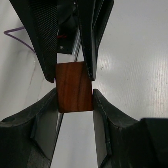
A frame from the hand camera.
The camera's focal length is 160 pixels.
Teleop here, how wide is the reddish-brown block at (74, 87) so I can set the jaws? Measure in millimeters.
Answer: around 29 millimeters
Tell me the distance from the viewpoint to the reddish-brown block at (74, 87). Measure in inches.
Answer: around 5.1 inches
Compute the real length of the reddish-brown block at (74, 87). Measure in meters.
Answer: around 0.042 meters
